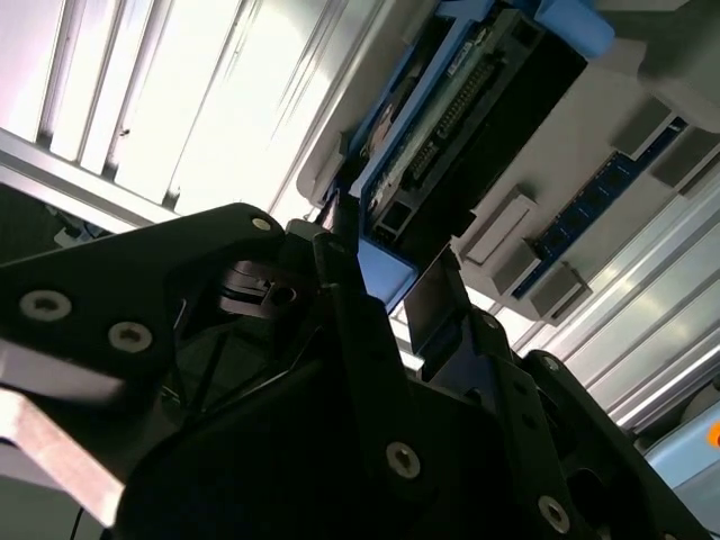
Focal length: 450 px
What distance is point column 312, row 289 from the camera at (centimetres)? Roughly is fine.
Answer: 11
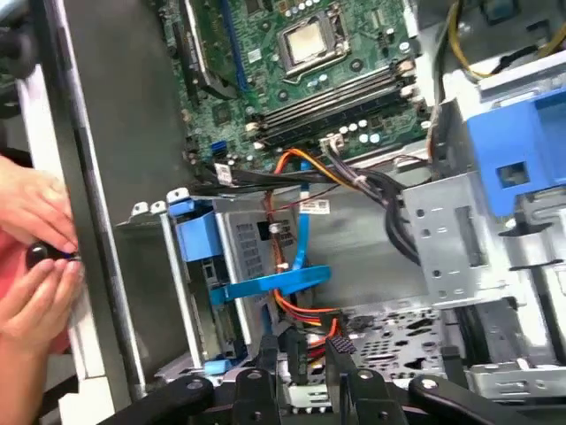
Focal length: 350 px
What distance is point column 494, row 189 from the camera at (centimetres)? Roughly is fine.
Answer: 15
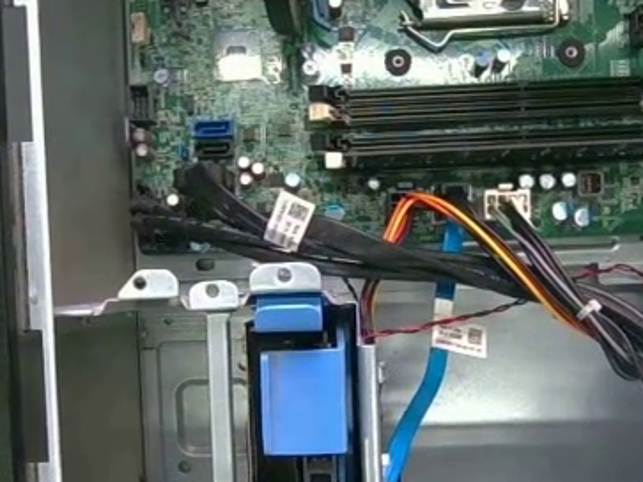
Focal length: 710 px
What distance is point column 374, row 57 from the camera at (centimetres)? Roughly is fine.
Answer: 32
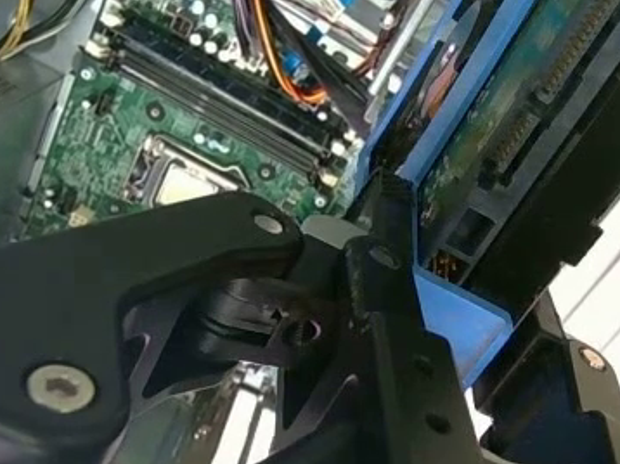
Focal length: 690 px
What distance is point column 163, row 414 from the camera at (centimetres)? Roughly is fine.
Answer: 47
